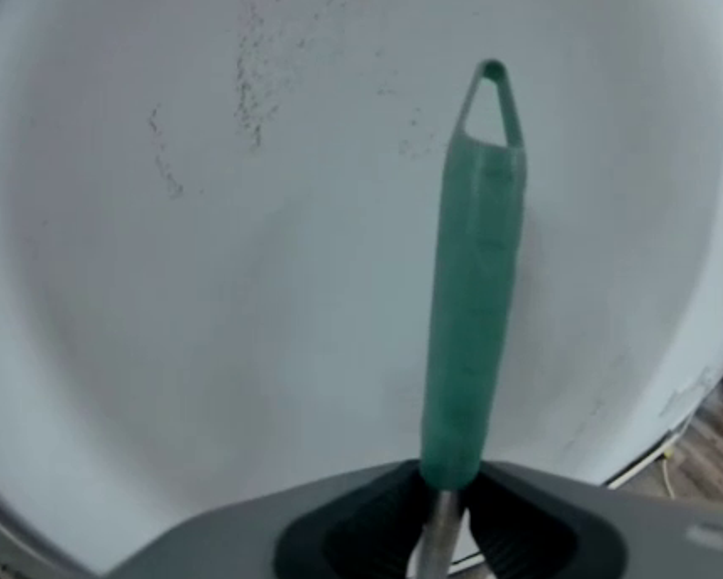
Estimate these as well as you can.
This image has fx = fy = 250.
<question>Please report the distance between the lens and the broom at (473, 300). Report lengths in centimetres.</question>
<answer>Close to 5.8 centimetres.</answer>
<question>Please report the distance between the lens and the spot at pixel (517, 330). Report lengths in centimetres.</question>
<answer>Close to 12.2 centimetres.</answer>
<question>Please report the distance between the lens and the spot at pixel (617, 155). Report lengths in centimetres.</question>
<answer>Close to 9.0 centimetres.</answer>
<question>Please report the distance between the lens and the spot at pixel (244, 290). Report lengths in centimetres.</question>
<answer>Close to 10.4 centimetres.</answer>
